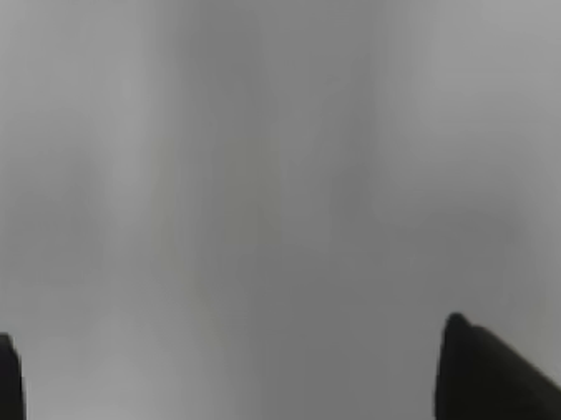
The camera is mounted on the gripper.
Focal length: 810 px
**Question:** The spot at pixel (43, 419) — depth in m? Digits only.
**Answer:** 0.161

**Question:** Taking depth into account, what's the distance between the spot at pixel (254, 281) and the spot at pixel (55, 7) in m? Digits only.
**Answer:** 0.069

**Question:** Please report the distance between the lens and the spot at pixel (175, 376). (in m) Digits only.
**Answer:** 0.164

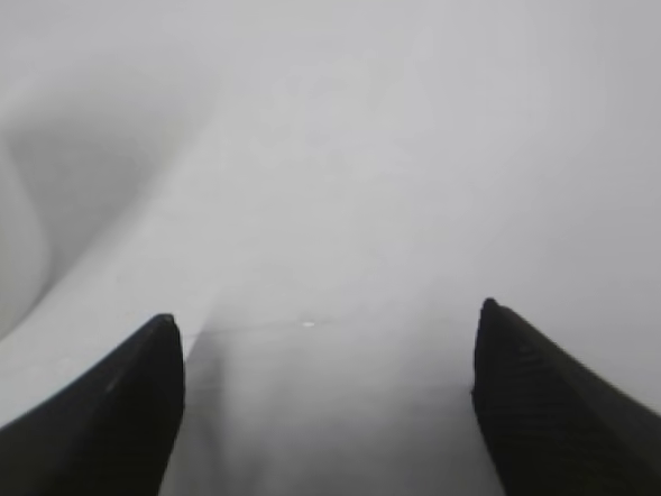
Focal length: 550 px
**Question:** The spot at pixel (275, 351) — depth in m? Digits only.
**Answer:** 0.126

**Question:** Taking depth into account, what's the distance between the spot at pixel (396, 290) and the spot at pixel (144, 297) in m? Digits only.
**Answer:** 0.064

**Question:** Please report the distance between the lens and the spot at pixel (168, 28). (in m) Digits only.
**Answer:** 0.218

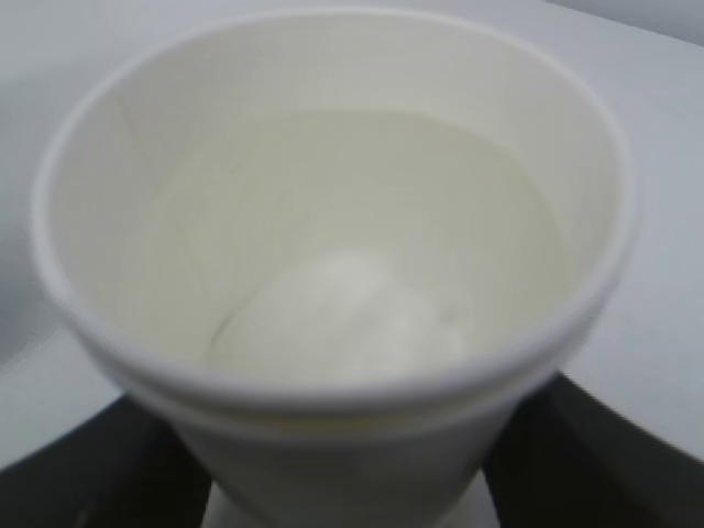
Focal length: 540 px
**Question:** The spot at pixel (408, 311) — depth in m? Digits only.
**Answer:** 0.143

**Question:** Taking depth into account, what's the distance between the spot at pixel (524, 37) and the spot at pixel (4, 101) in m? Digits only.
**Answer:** 0.286

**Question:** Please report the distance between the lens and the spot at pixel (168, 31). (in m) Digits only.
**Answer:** 0.319

